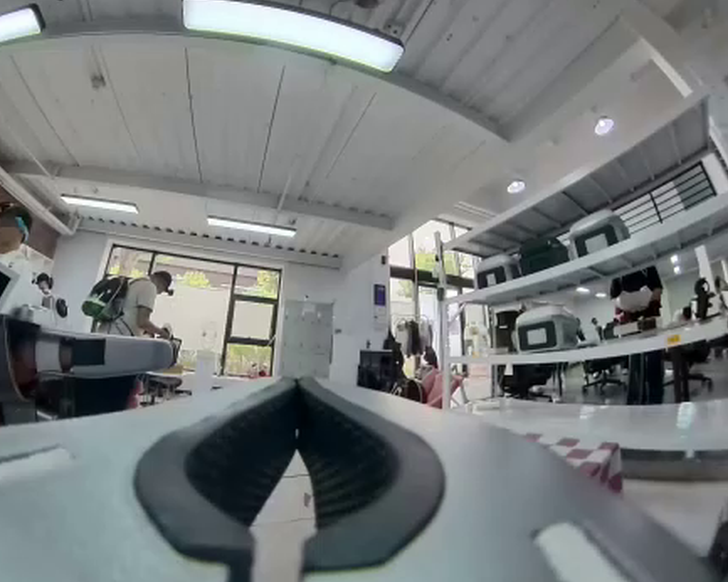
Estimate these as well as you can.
the spot at <400, 347> or the spot at <224, 328> farther away: spot at <400, 347>
camera proximity the spot at <451, 123> vs the spot at <91, 263>: spot at <451, 123>
distant one of the spot at <335, 125>, the spot at <152, 261>: spot at <152, 261>
